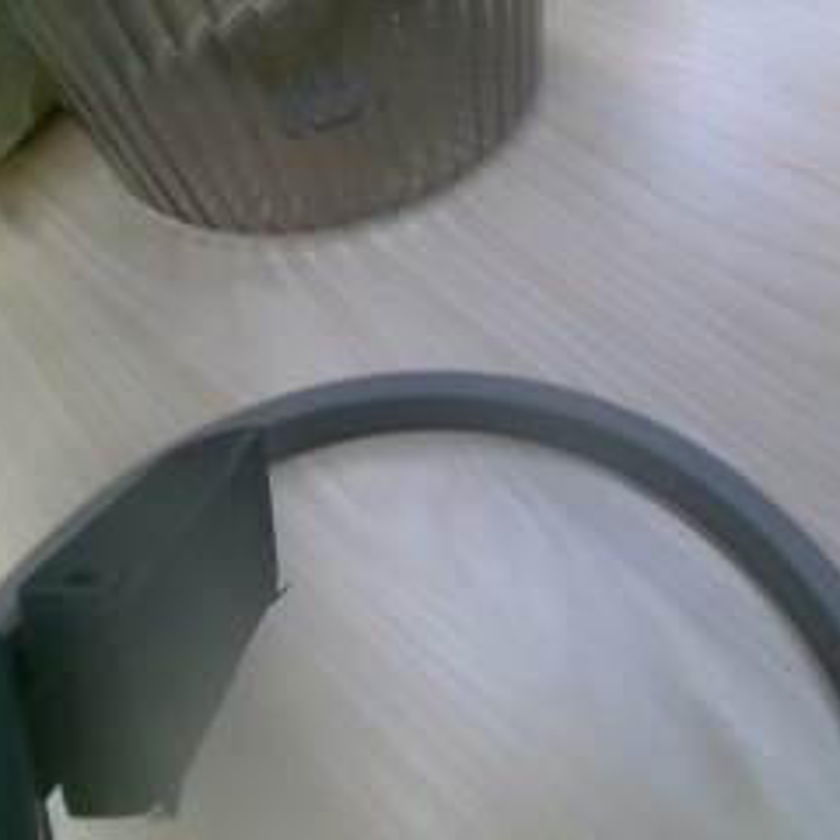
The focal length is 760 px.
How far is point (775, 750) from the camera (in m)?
0.151
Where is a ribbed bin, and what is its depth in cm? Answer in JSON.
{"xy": [281, 113], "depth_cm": 21.3}
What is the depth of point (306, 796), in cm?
15.6
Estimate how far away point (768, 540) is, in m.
0.161
